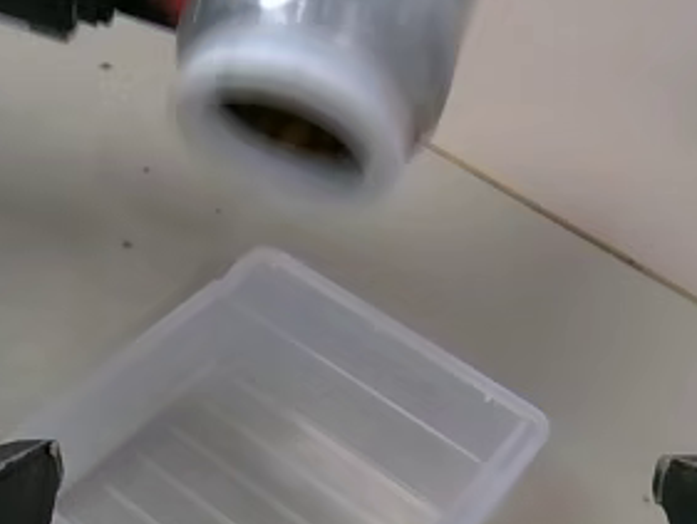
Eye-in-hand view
Estimate how far the point at x=95, y=495 lies from the box seen at x=296, y=495 in the physical scene. Answer: Around 2.1 in.
Which is nearer in depth, the box seen at x=296, y=495 or the point at x=653, y=249? Answer: The box seen at x=296, y=495.
Tell me if the point at x=95, y=495 is farther away than the point at x=395, y=117. (Y/N) Answer: Y.
From where this photo was taken, how far away is the point at x=115, y=254? Answer: Around 12.5 in.
Can you estimate how far the point at x=194, y=358 is from the point at x=115, y=254? Answer: Around 2.0 in.
